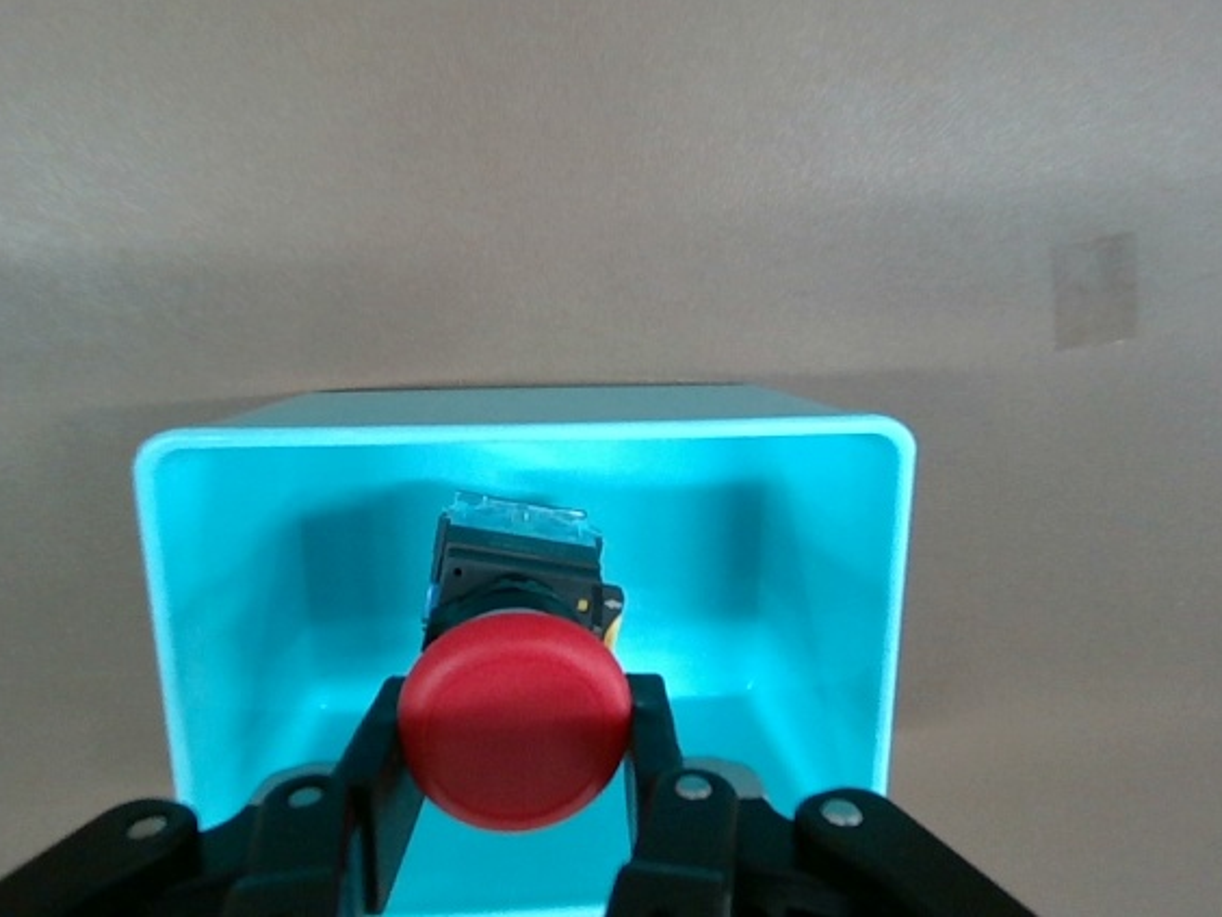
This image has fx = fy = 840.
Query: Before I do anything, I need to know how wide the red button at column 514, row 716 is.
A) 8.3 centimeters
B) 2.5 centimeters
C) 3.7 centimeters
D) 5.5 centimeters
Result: C
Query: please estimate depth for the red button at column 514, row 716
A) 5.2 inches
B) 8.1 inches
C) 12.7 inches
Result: A
